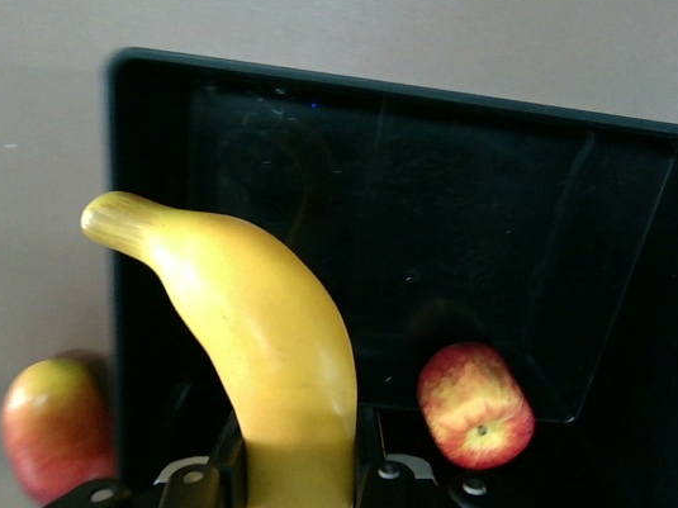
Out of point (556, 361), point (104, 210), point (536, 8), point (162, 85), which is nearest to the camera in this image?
point (104, 210)

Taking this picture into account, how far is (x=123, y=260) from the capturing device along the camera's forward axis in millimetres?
221

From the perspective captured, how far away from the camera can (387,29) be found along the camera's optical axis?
27.7cm

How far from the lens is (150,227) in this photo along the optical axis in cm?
13.6

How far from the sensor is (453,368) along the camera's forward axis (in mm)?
315

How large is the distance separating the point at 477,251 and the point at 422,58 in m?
0.128

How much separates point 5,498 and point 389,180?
1.308 ft

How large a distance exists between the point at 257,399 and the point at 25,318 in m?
0.288

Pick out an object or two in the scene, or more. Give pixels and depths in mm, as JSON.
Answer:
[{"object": "red-yellow fruit", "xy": [52, 430], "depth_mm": 309}, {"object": "yellow banana", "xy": [269, 333], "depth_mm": 124}]

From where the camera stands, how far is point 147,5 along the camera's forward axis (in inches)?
10.60

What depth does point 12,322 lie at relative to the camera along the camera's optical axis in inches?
13.28

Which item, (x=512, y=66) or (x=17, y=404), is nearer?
(x=512, y=66)

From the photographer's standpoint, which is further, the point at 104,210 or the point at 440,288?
the point at 440,288

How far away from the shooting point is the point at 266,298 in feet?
0.415

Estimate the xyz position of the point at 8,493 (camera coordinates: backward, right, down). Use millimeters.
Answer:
(-393, -267, 194)

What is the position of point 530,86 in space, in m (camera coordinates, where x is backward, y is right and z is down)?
(-0.291, 0.114, -0.100)

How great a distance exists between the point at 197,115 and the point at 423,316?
198 mm

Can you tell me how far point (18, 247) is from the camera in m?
0.318
